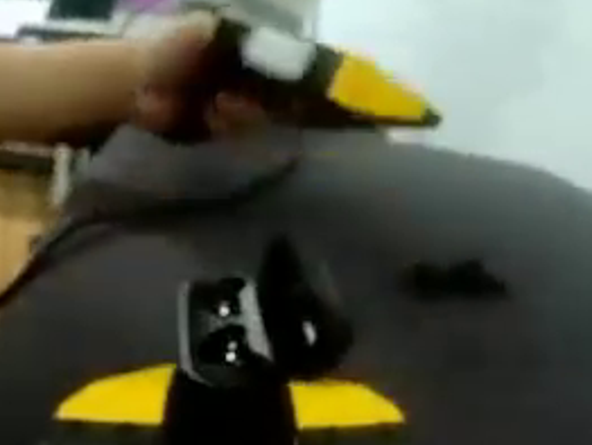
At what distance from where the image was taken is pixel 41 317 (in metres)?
0.157

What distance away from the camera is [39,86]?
280 mm

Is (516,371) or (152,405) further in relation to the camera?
(516,371)

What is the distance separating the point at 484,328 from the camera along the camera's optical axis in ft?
0.702

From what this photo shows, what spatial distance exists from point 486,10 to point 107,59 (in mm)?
914

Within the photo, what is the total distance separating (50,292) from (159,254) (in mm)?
65

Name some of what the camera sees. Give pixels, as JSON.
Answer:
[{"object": "small black charging case", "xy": [236, 328]}]

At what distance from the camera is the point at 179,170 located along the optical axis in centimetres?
37.5

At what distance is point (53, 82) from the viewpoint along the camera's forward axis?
0.284 m

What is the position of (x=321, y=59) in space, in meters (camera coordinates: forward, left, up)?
(0.236, -0.015, 0.083)

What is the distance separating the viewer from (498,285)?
0.263 meters

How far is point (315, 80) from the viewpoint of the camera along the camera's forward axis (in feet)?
0.780

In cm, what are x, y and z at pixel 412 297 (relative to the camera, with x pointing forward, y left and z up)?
(23.6, -5.9, -3.8)

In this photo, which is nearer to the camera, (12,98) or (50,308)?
(50,308)

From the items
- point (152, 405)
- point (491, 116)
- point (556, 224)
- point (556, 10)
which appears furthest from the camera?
point (491, 116)

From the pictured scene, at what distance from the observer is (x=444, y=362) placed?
0.181 metres

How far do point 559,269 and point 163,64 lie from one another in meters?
0.308

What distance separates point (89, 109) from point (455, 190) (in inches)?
14.55
